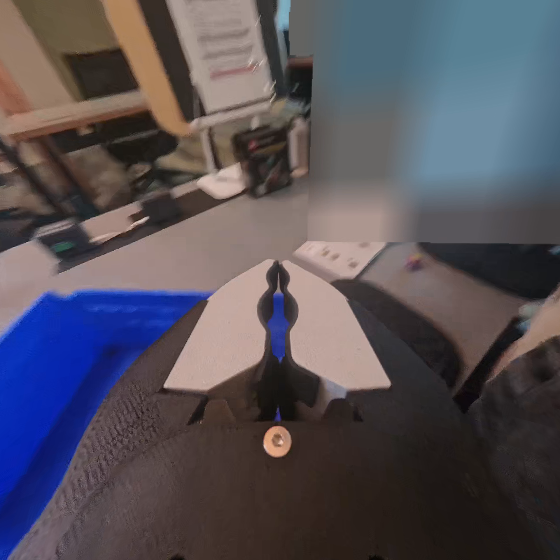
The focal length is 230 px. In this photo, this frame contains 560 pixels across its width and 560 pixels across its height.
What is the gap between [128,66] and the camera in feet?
6.038

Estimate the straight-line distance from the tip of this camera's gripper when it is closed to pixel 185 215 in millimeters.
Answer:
494

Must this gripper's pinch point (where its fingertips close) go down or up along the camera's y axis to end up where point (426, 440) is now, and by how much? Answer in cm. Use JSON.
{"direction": "down", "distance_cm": 4.5}

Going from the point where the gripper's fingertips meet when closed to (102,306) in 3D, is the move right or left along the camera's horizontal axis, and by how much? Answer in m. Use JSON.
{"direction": "left", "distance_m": 0.208}

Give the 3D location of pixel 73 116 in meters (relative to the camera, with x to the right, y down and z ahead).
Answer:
(-1.111, -0.880, 1.265)

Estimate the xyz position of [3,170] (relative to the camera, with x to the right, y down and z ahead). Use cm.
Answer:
(-326.7, -129.4, 277.5)

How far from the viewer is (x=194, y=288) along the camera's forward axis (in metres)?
0.392

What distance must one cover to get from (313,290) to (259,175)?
1.704ft

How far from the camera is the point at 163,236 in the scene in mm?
507

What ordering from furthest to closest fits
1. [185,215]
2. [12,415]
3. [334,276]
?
1. [185,215]
2. [334,276]
3. [12,415]

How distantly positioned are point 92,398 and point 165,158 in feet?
10.345

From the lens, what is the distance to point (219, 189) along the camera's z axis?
24.80 inches

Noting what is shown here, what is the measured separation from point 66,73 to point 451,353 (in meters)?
6.328

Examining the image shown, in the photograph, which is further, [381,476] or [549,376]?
[549,376]

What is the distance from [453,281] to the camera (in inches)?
13.76

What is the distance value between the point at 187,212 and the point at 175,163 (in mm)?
2606

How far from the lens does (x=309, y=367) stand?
6.9 cm

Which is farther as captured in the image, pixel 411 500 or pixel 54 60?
pixel 54 60

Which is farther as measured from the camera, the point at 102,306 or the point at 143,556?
the point at 102,306

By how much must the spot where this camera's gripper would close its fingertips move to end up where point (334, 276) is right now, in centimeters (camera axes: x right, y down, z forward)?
(8.8, 0.4, 23.5)

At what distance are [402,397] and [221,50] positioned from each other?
2.259ft

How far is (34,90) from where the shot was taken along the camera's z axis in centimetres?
373.5

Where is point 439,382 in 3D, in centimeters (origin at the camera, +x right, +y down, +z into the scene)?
(4.4, 2.8, 6.5)

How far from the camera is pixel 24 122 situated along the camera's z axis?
1270 mm

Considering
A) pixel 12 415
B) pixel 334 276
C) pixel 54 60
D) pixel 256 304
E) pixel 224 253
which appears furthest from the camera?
pixel 54 60

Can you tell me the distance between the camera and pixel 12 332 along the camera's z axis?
0.233 m
